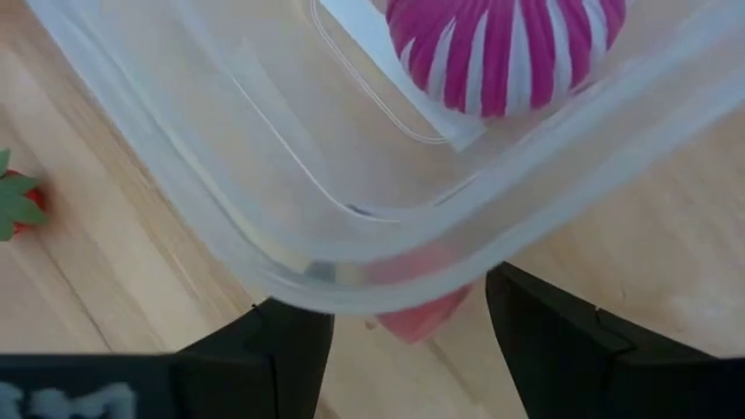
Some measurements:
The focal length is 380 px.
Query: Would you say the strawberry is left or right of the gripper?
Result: left
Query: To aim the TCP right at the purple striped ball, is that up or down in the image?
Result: up
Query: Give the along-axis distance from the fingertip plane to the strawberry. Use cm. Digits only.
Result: 5
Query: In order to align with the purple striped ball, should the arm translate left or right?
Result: right
